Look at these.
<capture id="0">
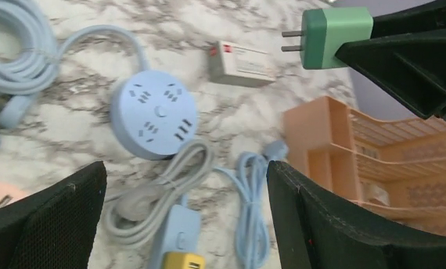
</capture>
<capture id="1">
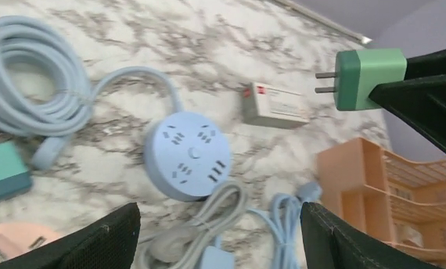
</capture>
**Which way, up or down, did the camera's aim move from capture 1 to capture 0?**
down

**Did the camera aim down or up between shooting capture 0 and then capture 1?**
up

